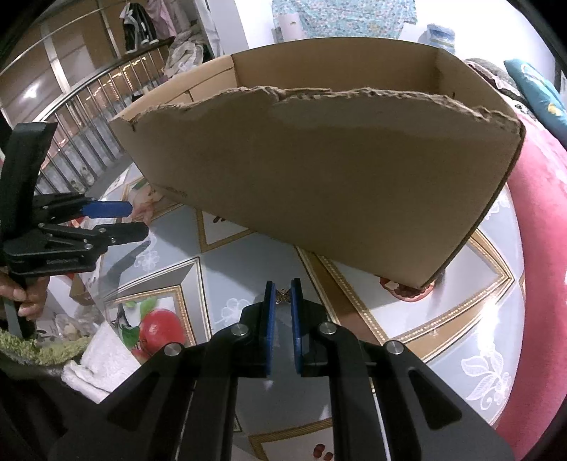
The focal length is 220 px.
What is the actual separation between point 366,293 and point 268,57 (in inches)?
12.42

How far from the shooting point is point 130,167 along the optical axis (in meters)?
0.328

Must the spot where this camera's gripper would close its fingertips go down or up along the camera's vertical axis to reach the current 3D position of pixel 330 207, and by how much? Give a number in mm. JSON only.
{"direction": "up", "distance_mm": 49}

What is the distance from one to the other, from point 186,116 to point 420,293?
169 mm

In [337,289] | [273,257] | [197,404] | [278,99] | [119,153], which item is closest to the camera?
[197,404]

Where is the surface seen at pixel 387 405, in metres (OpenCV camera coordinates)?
(0.033, 0.054, 0.047)

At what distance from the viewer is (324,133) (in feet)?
0.221

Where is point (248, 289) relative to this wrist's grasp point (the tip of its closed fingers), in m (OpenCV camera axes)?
(-0.024, 0.001, 0.014)

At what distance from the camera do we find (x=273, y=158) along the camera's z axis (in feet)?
0.298

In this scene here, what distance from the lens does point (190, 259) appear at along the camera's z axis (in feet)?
0.555

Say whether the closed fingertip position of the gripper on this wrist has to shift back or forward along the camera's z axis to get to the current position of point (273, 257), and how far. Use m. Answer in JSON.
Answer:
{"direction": "forward", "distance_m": 0.025}

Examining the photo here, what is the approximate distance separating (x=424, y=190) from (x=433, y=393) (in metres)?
0.068

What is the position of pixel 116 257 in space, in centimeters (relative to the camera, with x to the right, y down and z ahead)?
(-18.6, 2.6, 19.3)

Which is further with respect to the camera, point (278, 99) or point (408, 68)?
point (408, 68)

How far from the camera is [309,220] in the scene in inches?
4.63

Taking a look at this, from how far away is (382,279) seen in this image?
0.418 feet

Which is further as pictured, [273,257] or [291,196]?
[273,257]

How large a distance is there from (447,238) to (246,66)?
0.342 meters

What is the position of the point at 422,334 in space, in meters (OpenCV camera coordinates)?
(0.084, 0.059, 0.100)

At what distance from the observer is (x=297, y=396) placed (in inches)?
3.82

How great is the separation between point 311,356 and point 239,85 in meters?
0.370

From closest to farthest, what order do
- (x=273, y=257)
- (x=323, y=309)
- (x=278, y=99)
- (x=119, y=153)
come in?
(x=278, y=99), (x=323, y=309), (x=273, y=257), (x=119, y=153)

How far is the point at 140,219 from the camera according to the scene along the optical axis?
220 millimetres

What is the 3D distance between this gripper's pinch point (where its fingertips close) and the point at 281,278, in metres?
0.016

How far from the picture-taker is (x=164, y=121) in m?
0.102

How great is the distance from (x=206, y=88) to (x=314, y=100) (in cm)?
27.3
